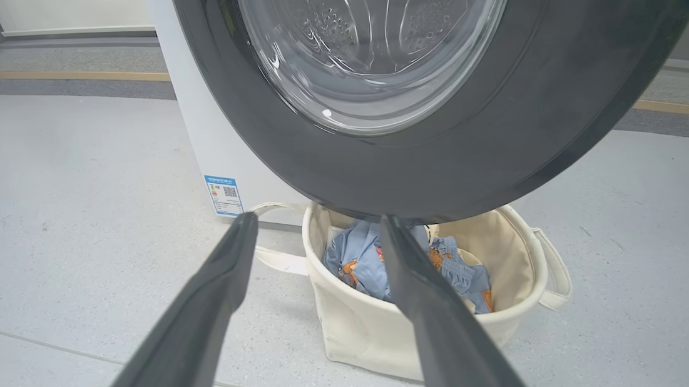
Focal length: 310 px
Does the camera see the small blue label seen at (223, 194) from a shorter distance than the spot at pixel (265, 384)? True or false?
false

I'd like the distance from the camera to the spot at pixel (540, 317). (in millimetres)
550 mm

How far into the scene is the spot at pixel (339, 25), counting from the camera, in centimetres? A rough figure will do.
42 cm

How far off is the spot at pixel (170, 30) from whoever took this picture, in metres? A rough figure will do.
0.42 m

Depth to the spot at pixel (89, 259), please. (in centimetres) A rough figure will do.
62 cm

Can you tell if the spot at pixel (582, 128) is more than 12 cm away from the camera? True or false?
true

